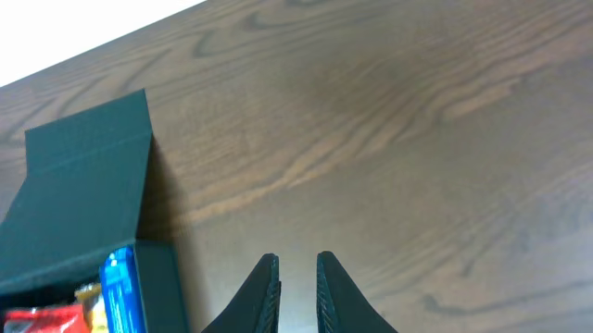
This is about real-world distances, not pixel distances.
(1) how far away is pixel (243,239) from pixel (308,79)
Solution: Around 0.240 m.
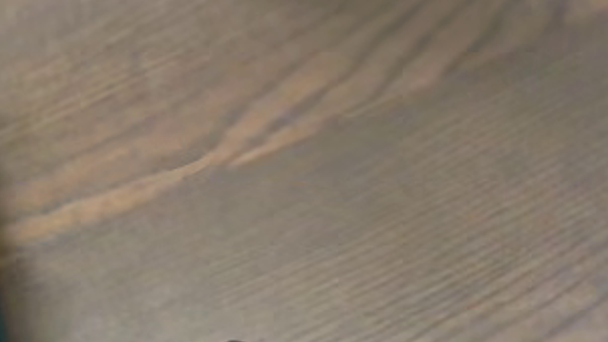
(2) how far away is pixel (564,324) from pixel (333,155)
Solution: Around 0.156 m.
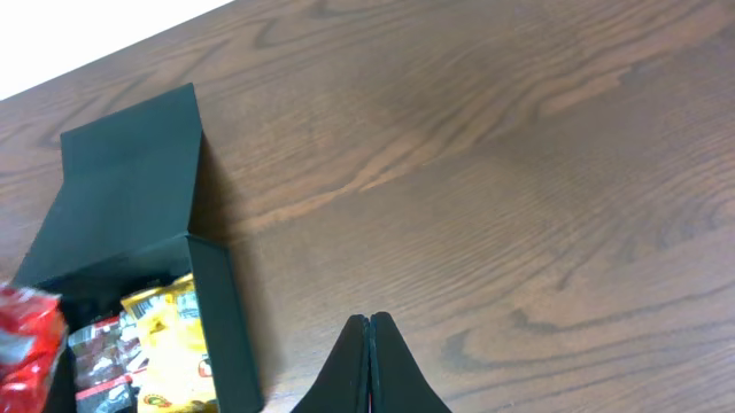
(3) how far away is pixel (108,397) from pixel (528,223)
Solution: Around 0.483 m.
